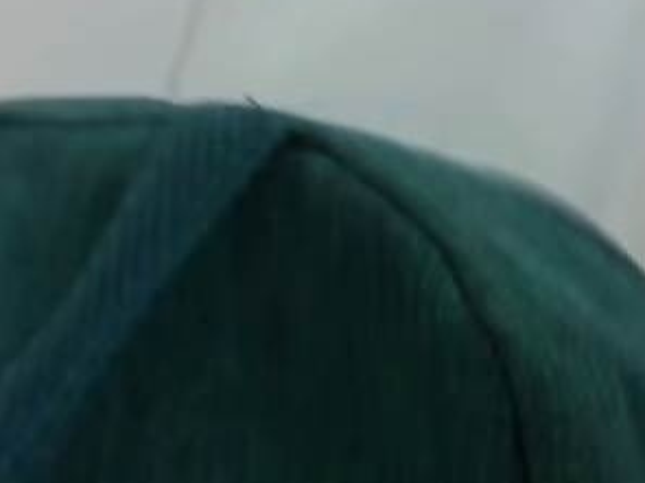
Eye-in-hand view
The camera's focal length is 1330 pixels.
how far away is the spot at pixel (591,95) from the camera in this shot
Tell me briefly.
Estimated at 114.8 centimetres.
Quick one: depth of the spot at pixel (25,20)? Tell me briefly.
Roughly 54.5 centimetres from the viewpoint.
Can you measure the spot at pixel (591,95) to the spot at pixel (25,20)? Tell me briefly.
Roughly 69.9 centimetres.
